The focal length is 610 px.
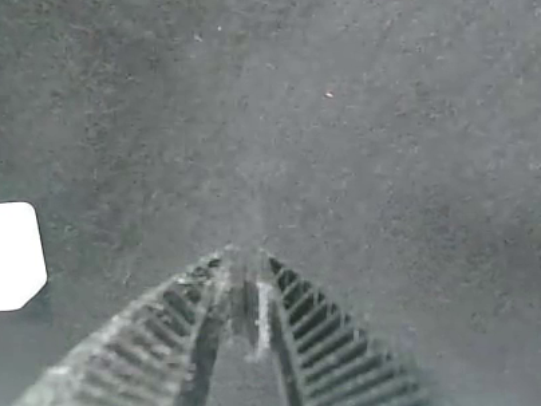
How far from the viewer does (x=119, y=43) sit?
0.184 m

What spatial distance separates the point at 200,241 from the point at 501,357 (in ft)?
0.358

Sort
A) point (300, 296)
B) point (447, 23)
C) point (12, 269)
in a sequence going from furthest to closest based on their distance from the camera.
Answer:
point (12, 269) → point (447, 23) → point (300, 296)

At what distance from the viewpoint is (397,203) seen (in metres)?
0.194

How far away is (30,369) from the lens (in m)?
0.217

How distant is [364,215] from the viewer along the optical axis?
0.196 metres

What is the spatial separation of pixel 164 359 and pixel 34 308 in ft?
0.439

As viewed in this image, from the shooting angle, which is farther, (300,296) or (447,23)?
(447,23)

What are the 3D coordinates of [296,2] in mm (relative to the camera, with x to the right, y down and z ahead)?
(8, -60, 178)

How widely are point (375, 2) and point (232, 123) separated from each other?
0.057m

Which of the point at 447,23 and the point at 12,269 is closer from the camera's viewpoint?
the point at 447,23

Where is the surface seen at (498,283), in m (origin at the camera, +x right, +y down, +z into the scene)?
(0.075, 0.026, 0.201)

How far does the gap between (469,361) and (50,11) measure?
0.176 metres

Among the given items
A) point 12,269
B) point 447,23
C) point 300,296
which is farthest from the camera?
point 12,269

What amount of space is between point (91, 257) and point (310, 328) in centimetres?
12.1

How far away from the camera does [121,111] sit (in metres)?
0.190

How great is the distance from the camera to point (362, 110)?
0.186 meters

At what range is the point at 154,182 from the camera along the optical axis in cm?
19.6

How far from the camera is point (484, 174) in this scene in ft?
0.624

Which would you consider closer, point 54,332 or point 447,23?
point 447,23

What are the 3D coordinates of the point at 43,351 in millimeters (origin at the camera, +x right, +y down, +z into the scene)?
(-78, 51, 215)

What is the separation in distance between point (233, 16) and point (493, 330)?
0.133m

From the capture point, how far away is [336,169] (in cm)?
19.2
